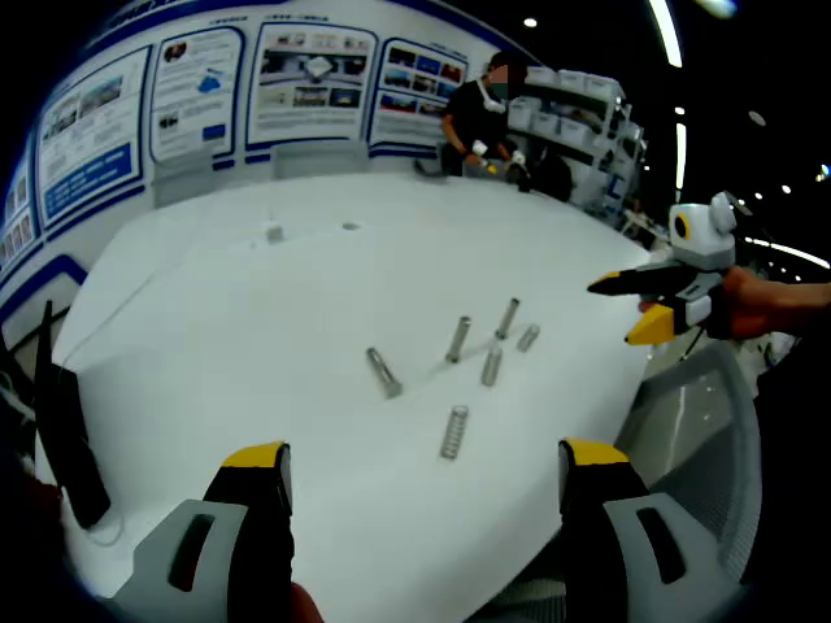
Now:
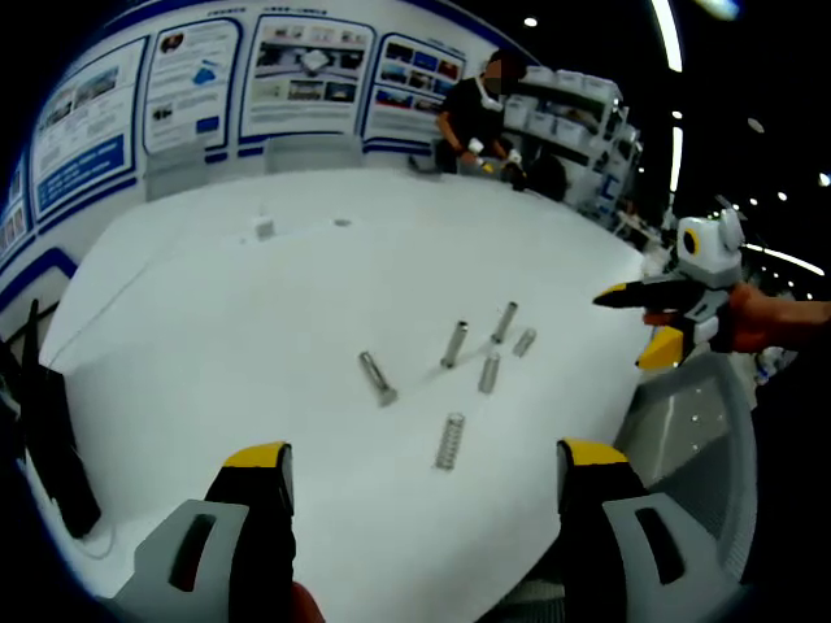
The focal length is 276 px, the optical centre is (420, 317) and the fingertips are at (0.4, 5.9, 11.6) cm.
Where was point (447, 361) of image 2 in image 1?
[451, 356]
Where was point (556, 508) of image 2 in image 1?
[558, 507]
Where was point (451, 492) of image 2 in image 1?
[455, 483]
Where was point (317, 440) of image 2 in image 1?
[321, 437]
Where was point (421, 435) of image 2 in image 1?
[425, 428]
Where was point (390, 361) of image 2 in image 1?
[396, 356]
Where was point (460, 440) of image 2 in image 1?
[464, 431]
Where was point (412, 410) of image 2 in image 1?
[417, 404]
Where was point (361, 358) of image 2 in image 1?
[368, 354]
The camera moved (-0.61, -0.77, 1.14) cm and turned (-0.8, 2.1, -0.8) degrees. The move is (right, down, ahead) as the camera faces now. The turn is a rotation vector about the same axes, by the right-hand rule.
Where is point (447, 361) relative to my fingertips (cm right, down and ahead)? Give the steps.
Same point in image 1: (451, 356)
Lens distortion: small
Without the rotation = (451, 356) rotated by (0.8, -2.1, 0.8) degrees = (440, 352)
Parallax in y = 352 − 361 = -9 px, too small to triangulate
Depth ≈ 29.0 cm
Right of the camera = (x − centre x) × depth ÷ focal length = (447 − 420) × 29.0 ÷ 276 = 2.8 cm
Down from the camera = (y − centre y) × depth ÷ focal length = (361 − 317) × 29.0 ÷ 276 = 4.6 cm
Offset = (right, down, depth) − fingertips = (2.8, 4.6, 29.0) − (0.4, 5.9, 11.6) = (2.4, -1.3, 17.4) cm
If I closed now, would that point be between the fingertips? no
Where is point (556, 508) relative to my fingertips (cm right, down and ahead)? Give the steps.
Same point in image 1: (558, 507)
Lens distortion: too large to triangulate
Depth ≈ 18.3 cm
Right of the camera ≈ 12.4 cm
Down from the camera ≈ 17.3 cm
Offset = (right, down, depth) − fingertips = (12.4, 17.3, 18.3) − (0.4, 5.9, 11.6) = (12.0, 11.4, 6.7) cm
If I closed now, would that point be between the fingertips? no
